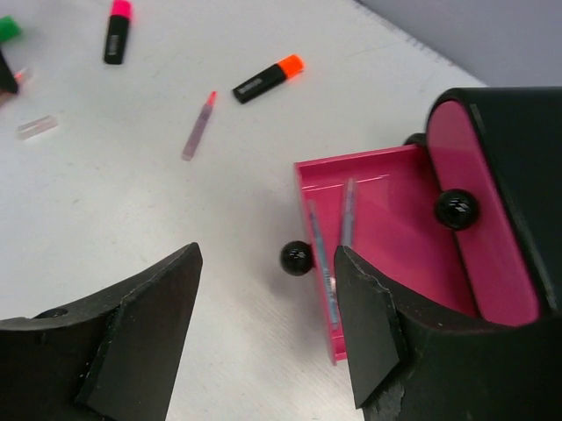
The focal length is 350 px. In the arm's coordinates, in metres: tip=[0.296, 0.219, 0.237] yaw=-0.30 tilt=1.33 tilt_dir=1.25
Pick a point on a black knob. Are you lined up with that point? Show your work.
Black knob: at (455, 208)
Spot straight below the gripper: (252, 324)
Error right in the picture ≈ 0.133 m
Error up in the picture ≈ 0.058 m
Picture right, in the arm's axes = (cos(yaw), sin(yaw)) = (cos(-0.30), sin(-0.30)) = (0.955, -0.296)
Picture up, in the arm's axes = (-sin(yaw), cos(yaw)) = (0.296, 0.955)
Move = error right × picture right + error up × picture up = 0.133 × (0.955, -0.296) + 0.058 × (0.296, 0.955) = (0.144, 0.016) m
New position = tip + move = (0.296, 0.219) + (0.144, 0.016) = (0.440, 0.235) m
Distance to move = √(0.144² + 0.016²) = 0.145 m
Lined up (within 0.02 m)? 0.145 ≥ 0.02, so no
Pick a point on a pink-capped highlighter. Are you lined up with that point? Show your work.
Pink-capped highlighter: at (114, 39)
Spot straight below the gripper: (252, 324)
Error right in the picture ≈ -0.199 m
Error up in the picture ≈ 0.351 m
Picture right, in the arm's axes = (cos(yaw), sin(yaw)) = (cos(-0.30), sin(-0.30)) = (0.955, -0.296)
Picture up, in the arm's axes = (-sin(yaw), cos(yaw)) = (0.296, 0.955)
Move = error right × picture right + error up × picture up = -0.199 × (0.955, -0.296) + 0.351 × (0.296, 0.955) = (-0.086, 0.394) m
New position = tip + move = (0.296, 0.219) + (-0.086, 0.394) = (0.210, 0.613) m
Distance to move = √((-0.086)² + 0.394²) = 0.403 m
Lined up (within 0.02 m)? 0.403 ≥ 0.02, so no
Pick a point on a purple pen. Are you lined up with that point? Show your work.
Purple pen: at (198, 131)
Spot straight below the gripper: (252, 324)
Error right in the picture ≈ -0.077 m
Error up in the picture ≈ 0.223 m
Picture right, in the arm's axes = (cos(yaw), sin(yaw)) = (cos(-0.30), sin(-0.30)) = (0.955, -0.296)
Picture up, in the arm's axes = (-sin(yaw), cos(yaw)) = (0.296, 0.955)
Move = error right × picture right + error up × picture up = -0.077 × (0.955, -0.296) + 0.223 × (0.296, 0.955) = (-0.008, 0.236) m
New position = tip + move = (0.296, 0.219) + (-0.008, 0.236) = (0.288, 0.455) m
Distance to move = √((-0.008)² + 0.236²) = 0.236 m
Lined up (within 0.02 m)? 0.236 ≥ 0.02, so no
